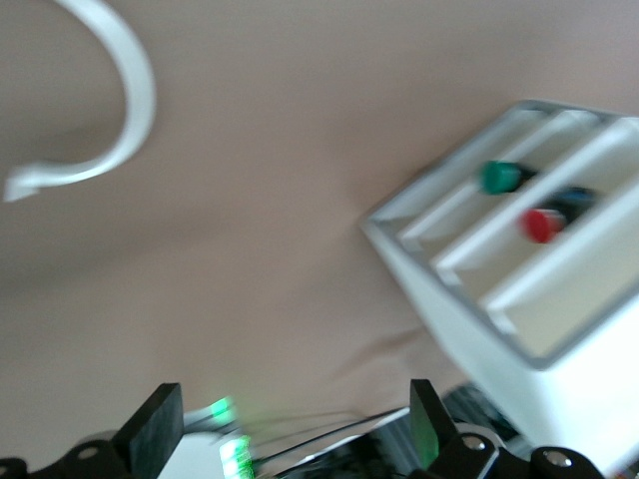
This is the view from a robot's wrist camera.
depth of the point at (410,241)
(in cm)
Answer: 43.7
What's the 3D distance the point at (208,116) to the point at (527,407) in cm?
Answer: 42.8
Judging from the image, how far is the point at (429,40) from the point at (483,261) in cm?
Answer: 25.2
how far is it the point at (310,64) to the point at (410,241)
(in cm)
Answer: 21.8
Could you estimate how far the point at (527,407) is from the camera in cm?
Answer: 37.9
Estimate how far from the lens the point at (310,64) is. (in cm)
Answer: 39.4
Let me know the depth of the point at (429,40). (in cm)
Answer: 42.8
